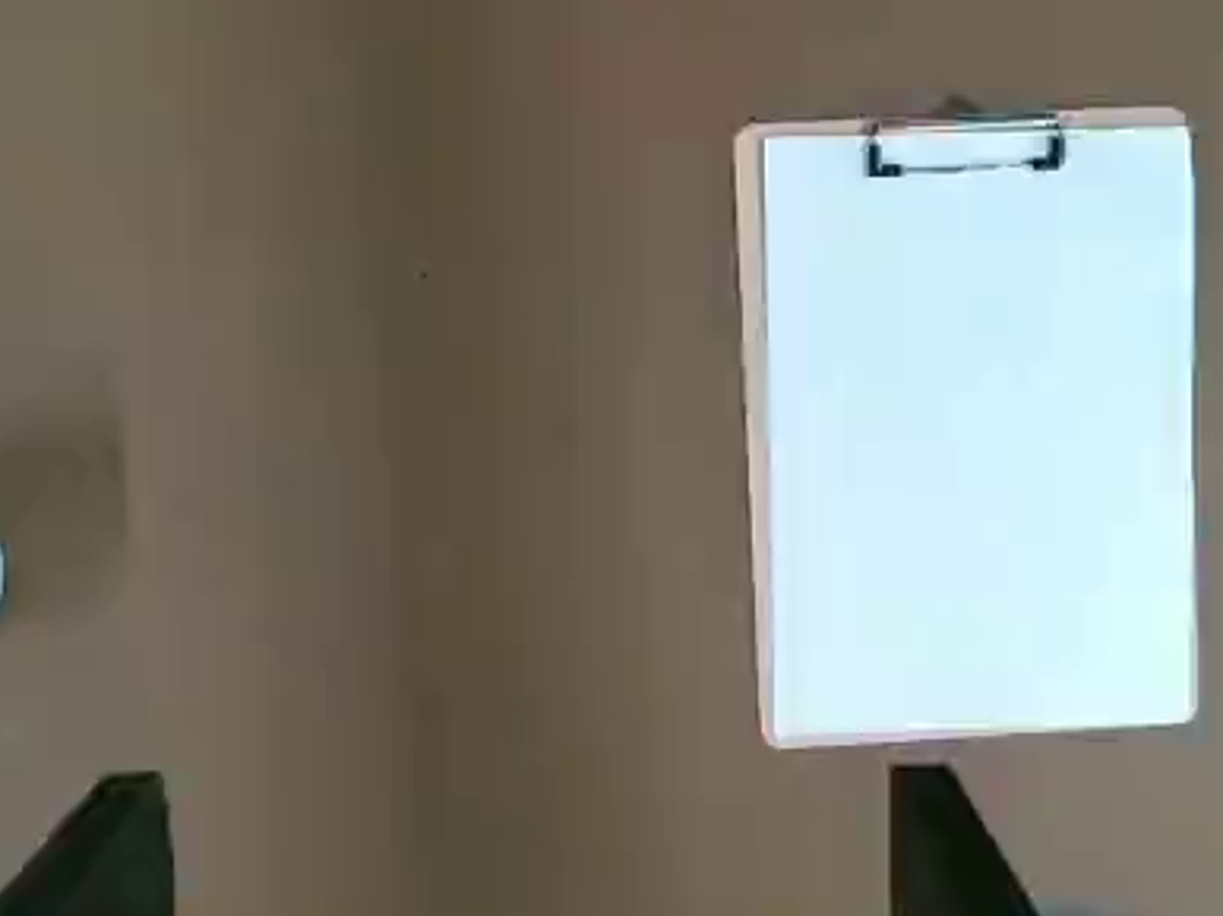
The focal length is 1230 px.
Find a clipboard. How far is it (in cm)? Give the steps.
Location: (965, 279)
Endpoints: (962, 102), (985, 733)
Size in the image = √((985 - 962)² + (733 - 102)²) = 631 px
Real size ≈ 31.4 cm
Distance = focal length × real size / size in the image = 1230 × 31.4 / 631 = 61.2 cm
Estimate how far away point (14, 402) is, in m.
0.597
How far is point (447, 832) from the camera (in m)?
0.610
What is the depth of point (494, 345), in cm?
59.9
